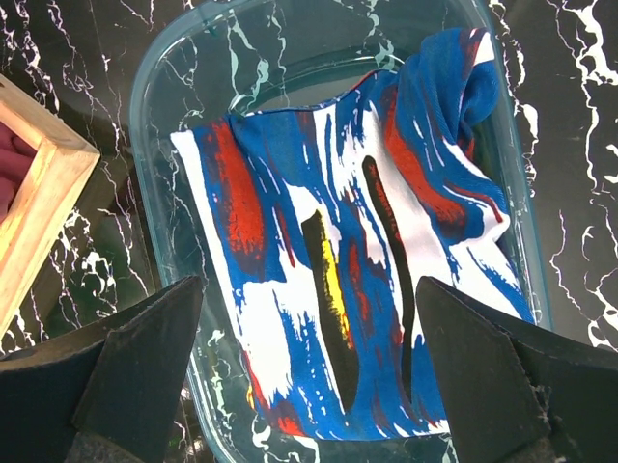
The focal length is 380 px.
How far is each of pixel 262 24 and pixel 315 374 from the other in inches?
11.60

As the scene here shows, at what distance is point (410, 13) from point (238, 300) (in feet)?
0.866

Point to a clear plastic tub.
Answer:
[280,58]

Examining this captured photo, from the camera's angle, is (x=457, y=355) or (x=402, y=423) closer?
(x=457, y=355)

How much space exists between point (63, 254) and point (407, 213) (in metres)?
0.352

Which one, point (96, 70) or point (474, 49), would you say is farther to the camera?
point (96, 70)

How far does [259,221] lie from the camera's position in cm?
27.7

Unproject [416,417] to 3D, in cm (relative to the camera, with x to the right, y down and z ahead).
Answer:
(6.7, 11.7, 24.2)

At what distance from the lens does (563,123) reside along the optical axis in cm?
29.0

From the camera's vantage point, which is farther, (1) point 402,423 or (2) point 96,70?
(2) point 96,70

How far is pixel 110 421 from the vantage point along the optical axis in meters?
0.082

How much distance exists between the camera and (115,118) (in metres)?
0.366

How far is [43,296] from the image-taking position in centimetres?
40.2

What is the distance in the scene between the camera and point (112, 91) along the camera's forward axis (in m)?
0.364

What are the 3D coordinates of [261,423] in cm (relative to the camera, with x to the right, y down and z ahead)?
(-5.0, 18.4, 36.6)

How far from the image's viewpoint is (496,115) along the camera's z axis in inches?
8.81

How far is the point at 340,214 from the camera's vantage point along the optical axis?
0.958 ft

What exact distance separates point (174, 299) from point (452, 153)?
6.58 inches
